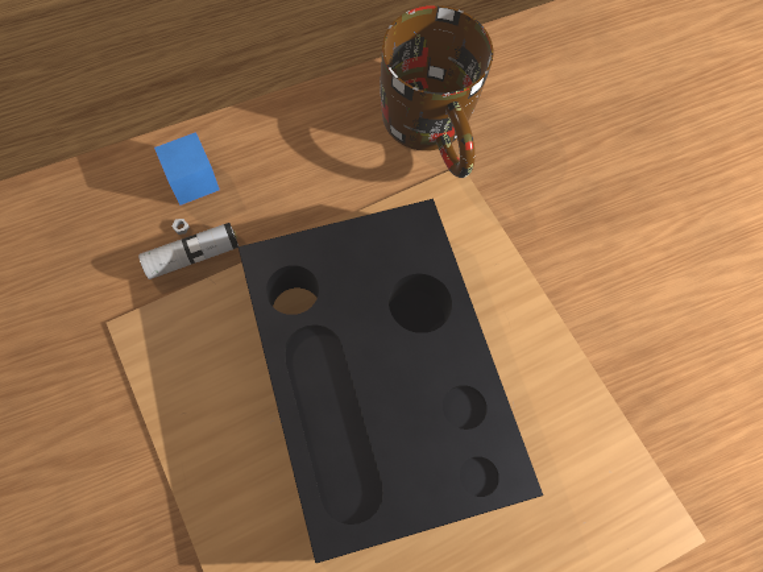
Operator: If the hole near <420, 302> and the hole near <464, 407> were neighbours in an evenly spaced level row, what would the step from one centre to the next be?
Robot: Approximately 7 centimetres.
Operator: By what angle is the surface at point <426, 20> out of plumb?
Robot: Approximately 1 deg.
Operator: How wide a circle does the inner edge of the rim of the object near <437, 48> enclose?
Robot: Approximately 7 centimetres.
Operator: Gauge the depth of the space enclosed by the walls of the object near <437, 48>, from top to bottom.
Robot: Approximately 6 centimetres.
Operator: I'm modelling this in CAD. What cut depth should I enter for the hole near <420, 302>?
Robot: Approximately 3 centimetres.
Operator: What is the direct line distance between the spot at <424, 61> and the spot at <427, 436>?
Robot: Approximately 28 centimetres.
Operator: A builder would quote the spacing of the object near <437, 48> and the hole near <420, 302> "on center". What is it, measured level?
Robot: Approximately 17 centimetres.
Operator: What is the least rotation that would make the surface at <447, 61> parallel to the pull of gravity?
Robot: Approximately 5 deg.
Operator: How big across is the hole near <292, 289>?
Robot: Approximately 3 centimetres.
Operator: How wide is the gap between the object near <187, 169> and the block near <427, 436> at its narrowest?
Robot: Approximately 7 centimetres.
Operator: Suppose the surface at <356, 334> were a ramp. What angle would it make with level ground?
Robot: Approximately 0 deg.
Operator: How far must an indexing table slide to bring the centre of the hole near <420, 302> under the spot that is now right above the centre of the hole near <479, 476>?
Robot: Approximately 11 centimetres.
